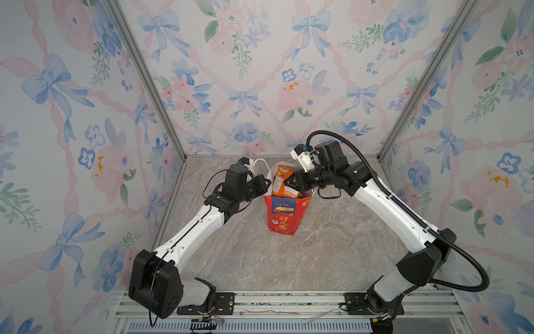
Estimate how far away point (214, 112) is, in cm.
105.0
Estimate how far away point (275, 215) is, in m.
0.807
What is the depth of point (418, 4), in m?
0.725
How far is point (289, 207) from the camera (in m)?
0.761
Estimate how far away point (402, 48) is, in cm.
82.7
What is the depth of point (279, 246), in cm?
89.1
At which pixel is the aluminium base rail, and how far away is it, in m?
(256, 312), 0.741 m
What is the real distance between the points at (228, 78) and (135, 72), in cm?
37.2
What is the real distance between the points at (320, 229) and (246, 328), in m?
0.479
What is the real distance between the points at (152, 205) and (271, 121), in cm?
70.6
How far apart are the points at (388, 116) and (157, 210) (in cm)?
124.3
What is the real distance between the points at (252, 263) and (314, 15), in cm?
97.2
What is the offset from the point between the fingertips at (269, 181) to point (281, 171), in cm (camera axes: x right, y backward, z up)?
4.3, 0.7, 3.5
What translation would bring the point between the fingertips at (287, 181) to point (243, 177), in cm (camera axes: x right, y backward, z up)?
-14.1, 12.1, 1.4
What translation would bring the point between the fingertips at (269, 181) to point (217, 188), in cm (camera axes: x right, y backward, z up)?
-16.0, 17.4, -1.8
